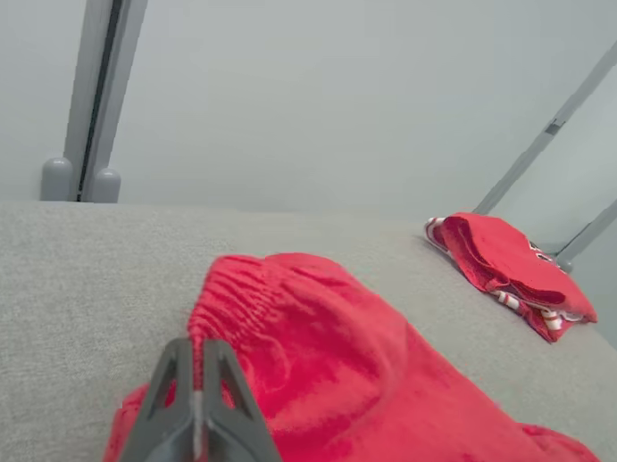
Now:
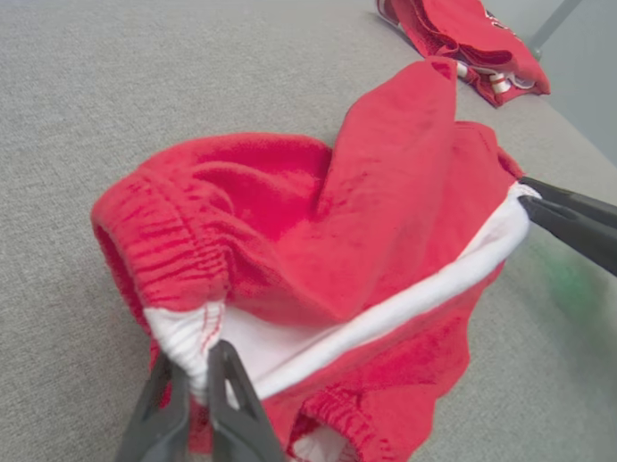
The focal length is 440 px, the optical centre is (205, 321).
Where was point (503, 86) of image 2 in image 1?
[556, 322]
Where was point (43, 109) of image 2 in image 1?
[116, 336]
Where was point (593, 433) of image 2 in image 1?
out of view
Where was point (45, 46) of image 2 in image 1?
[127, 266]
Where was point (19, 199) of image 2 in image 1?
[77, 445]
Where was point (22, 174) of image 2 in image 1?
[85, 413]
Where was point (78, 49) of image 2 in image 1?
[156, 271]
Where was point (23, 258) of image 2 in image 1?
out of view
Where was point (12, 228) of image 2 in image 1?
out of view
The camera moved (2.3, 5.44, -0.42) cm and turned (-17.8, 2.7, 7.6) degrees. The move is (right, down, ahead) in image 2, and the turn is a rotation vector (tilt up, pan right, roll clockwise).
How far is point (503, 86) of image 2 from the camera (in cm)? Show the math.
Same point in image 1: (556, 322)
Lens distortion: too large to triangulate
Depth ≈ 39.9 cm
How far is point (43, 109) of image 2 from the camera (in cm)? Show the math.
Same point in image 1: (116, 336)
Lens distortion: small
Corrected for the turn = (116, 336) rotated by (17.8, -2.7, -7.6) degrees = (84, 210)
Disparity in y = 210 - 109 = 101 px
Pixels from centre = 210 - 321 = -111 px
Depth = (focal length · move down - pixels from centre · move ahead) / disparity = (440 · 5.44 - (-111) · (-0.42)) / 101 = (2393.6 - 46.62) / 101 = 2346.98 / 101 = 23.2 cm
